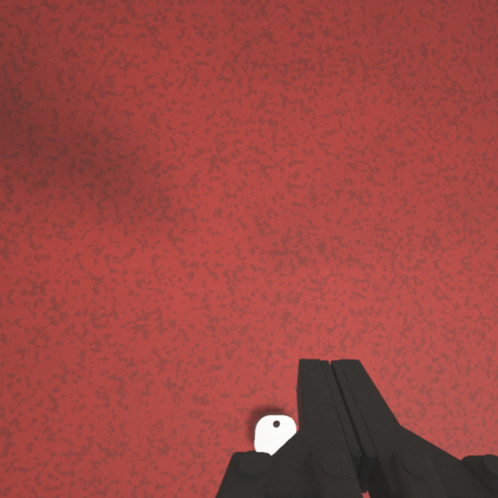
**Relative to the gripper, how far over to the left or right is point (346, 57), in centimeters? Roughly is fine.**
right: 3 centimeters

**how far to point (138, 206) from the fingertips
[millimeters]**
112 millimeters

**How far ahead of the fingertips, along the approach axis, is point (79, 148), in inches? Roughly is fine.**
3 inches

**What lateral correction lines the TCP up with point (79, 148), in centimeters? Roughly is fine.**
left: 10 centimeters

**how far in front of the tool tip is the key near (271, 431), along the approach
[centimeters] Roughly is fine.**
4 centimeters

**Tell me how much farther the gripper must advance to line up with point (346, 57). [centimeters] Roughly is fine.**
12 centimeters

